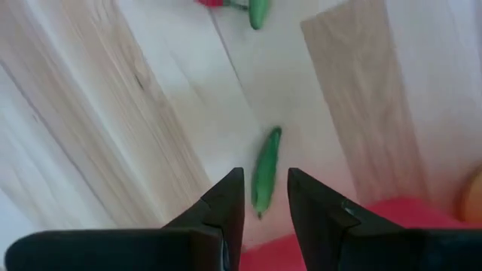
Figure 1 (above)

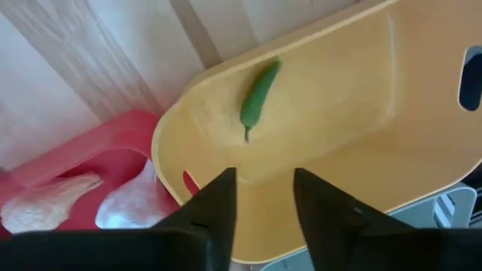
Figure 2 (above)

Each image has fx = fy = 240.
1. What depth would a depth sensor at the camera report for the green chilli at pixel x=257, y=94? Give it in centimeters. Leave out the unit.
18.9
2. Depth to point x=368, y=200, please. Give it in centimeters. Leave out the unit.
19.3
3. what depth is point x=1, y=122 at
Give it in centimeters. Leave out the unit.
17.3
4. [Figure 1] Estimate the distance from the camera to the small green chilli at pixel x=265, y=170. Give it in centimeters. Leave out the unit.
15.2
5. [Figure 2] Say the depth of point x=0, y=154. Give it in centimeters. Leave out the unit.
18.4
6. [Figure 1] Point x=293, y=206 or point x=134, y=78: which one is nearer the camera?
point x=293, y=206
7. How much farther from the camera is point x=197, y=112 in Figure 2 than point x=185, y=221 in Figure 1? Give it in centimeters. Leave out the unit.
13.3
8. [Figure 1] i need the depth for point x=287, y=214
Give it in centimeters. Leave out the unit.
16.8
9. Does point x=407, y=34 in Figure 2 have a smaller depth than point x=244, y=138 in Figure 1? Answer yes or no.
No.
